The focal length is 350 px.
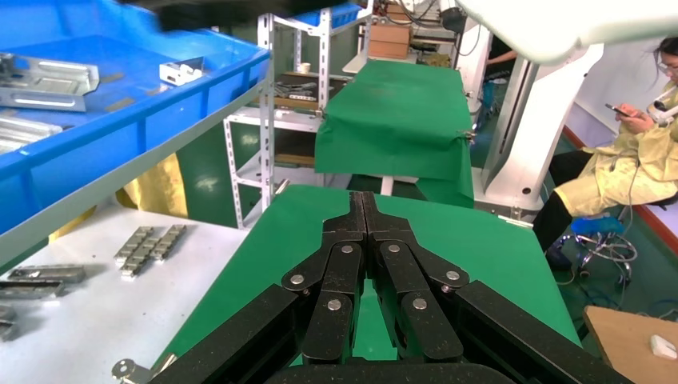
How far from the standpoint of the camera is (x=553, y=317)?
0.491 metres
